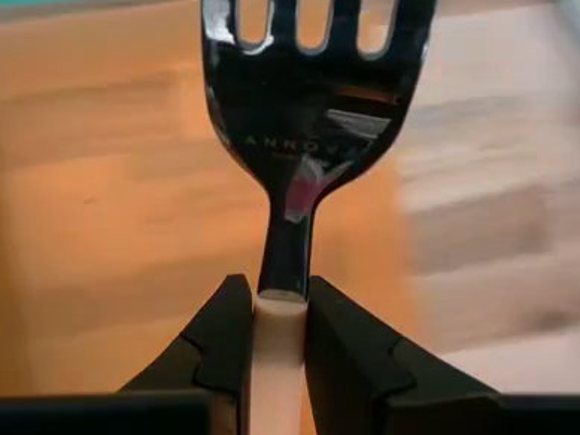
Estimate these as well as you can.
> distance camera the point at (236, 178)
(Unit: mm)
It's 250 millimetres away.
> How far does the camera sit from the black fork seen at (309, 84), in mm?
95 millimetres or so.
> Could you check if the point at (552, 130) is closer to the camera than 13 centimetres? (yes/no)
no
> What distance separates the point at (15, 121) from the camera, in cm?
Its depth is about 23.0 centimetres.
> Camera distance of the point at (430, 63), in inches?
Close to 10.5 inches.
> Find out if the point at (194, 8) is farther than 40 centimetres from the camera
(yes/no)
no
